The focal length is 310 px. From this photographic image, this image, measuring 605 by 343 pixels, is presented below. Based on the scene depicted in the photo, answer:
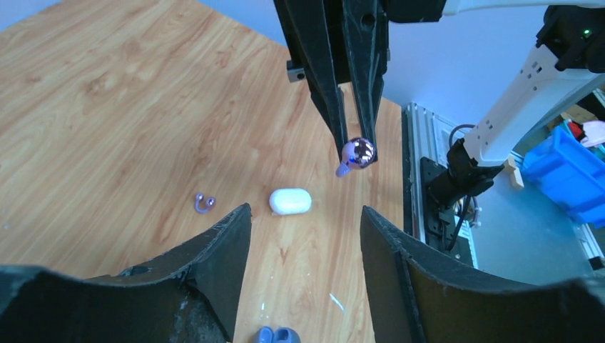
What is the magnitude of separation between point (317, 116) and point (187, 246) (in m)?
0.568

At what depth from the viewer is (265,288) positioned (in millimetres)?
396

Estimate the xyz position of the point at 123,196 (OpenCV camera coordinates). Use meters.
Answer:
(-0.234, 0.028, 0.387)

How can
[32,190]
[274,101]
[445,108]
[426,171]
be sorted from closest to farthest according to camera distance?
[32,190], [274,101], [426,171], [445,108]

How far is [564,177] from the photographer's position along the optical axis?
2.604 feet

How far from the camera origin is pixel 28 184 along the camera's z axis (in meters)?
0.351

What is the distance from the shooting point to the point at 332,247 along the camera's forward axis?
0.474 m

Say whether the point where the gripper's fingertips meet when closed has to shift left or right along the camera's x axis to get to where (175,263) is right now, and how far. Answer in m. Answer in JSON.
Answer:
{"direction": "left", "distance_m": 0.033}

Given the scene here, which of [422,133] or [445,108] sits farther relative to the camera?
[445,108]

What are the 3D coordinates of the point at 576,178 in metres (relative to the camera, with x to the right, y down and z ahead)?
(0.686, 0.010, 0.778)

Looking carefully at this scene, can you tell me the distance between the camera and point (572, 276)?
2.257 feet

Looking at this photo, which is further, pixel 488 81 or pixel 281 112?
pixel 488 81

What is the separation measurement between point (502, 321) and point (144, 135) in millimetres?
491

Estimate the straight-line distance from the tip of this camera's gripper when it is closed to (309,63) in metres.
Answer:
0.090

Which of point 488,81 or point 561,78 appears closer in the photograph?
point 561,78

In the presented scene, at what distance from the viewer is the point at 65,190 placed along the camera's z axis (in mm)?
364

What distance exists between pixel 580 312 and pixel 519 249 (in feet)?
2.554

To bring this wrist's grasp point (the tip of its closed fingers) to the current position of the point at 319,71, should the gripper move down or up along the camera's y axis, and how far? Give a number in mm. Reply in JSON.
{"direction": "up", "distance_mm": 79}

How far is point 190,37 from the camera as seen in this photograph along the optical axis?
2.027ft

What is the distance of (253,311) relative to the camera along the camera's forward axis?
0.374 meters

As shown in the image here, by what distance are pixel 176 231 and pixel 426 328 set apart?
1.241ft

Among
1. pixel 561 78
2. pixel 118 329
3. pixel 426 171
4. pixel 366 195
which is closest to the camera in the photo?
pixel 118 329

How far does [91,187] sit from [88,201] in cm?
2.0

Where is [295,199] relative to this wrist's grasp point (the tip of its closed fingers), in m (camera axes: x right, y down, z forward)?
(-0.018, 0.020, 0.313)

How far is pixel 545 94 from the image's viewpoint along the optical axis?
0.399 m

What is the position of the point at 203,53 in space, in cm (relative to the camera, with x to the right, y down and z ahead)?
(-20.6, -23.8, 60.6)

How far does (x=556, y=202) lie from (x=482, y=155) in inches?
21.16
